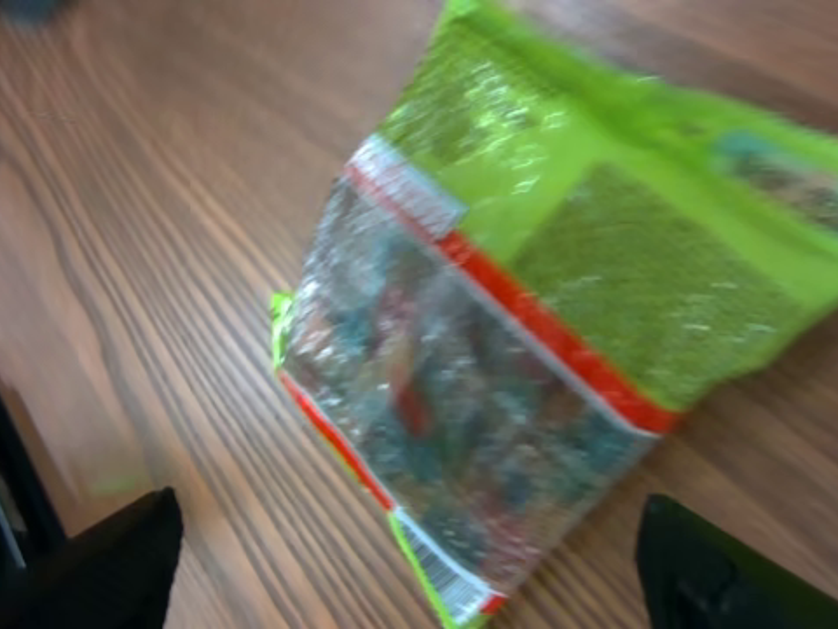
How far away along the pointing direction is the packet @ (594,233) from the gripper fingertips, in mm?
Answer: 69
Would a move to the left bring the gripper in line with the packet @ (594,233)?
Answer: No
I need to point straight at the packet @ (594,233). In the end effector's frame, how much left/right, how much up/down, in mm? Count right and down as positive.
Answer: [47, -30]
